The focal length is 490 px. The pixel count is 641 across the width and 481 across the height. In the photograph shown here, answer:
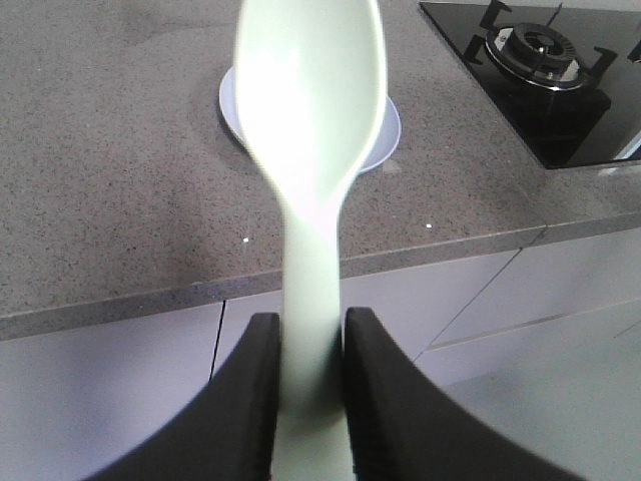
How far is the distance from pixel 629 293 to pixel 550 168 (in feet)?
1.830

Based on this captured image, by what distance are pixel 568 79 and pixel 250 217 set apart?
0.608 meters

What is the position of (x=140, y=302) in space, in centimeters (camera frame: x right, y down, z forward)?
(-15.1, 7.5, 44.6)

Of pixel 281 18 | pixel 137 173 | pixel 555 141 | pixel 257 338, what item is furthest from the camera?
pixel 555 141

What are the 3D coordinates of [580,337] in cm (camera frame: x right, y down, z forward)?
(69.7, 30.3, 126.7)

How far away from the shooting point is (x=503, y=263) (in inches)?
26.34

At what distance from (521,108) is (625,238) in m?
0.249

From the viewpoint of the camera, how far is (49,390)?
1.787 ft

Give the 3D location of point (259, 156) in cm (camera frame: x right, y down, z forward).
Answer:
(-1.2, -1.6, 12.7)

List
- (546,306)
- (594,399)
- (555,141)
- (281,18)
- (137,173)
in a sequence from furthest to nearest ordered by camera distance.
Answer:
(594,399) → (546,306) → (555,141) → (137,173) → (281,18)

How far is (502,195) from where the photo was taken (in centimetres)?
61.5

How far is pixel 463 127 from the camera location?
0.685m

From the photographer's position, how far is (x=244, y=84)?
13.4cm

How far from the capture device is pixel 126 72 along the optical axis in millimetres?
608

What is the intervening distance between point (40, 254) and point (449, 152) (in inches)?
19.05

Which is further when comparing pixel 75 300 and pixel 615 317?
pixel 615 317

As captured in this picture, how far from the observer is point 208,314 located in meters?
0.524

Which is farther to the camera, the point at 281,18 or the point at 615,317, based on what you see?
the point at 615,317

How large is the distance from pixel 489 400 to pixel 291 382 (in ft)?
4.753

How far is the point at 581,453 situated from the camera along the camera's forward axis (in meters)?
1.322

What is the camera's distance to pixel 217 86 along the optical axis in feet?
2.059

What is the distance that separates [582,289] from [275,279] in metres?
0.670
